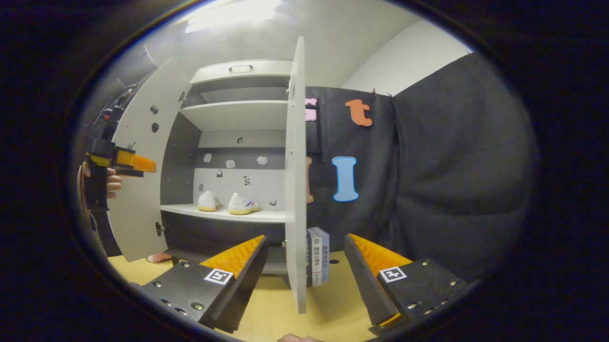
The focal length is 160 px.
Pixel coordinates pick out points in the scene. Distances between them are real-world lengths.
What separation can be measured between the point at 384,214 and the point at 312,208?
531mm

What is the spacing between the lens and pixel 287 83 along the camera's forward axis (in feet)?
1.93

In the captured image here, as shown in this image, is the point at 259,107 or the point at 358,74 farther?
the point at 358,74

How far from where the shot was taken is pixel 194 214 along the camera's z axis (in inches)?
14.91

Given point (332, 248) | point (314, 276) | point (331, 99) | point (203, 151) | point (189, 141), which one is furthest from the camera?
point (331, 99)

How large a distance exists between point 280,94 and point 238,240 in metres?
0.85

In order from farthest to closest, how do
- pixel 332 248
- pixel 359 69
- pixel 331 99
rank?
pixel 359 69 > pixel 331 99 > pixel 332 248

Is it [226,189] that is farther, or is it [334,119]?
[334,119]

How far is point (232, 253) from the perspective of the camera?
3.94 inches

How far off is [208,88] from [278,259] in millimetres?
927

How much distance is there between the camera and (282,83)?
58.5 centimetres

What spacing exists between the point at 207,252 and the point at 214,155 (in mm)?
528

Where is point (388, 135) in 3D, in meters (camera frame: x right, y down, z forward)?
(0.639, -0.345, 1.006)

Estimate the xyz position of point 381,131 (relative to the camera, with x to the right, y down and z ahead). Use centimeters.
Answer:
(58.2, -37.3, 101.6)

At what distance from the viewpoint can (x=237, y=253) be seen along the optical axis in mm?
102

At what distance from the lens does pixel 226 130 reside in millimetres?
707

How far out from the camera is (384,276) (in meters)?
0.06

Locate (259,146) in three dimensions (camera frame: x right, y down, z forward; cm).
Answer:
(-23.2, -16.4, 72.6)

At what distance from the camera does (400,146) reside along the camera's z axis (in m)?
0.98

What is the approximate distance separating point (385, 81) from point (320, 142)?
3.841 feet

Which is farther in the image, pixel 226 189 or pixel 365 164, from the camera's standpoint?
pixel 365 164

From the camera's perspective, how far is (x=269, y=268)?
386 millimetres

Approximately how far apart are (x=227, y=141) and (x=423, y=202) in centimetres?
122.5
